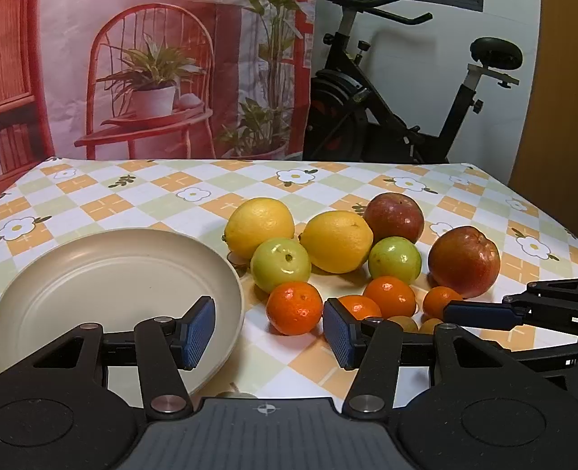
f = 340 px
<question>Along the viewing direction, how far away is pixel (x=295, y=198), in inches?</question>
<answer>Depth: 17.2 inches.</answer>
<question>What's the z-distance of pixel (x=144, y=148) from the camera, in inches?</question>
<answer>34.7 inches.</answer>
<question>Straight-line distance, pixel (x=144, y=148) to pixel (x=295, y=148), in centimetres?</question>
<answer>Around 70.0 centimetres, point to point.</answer>
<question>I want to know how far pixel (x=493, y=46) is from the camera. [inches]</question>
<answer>I'd estimate 31.9 inches.</answer>
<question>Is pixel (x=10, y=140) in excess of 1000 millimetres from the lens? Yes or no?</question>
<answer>No.</answer>
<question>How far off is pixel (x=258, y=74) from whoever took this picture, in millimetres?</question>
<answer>Close to 1099 millimetres.</answer>
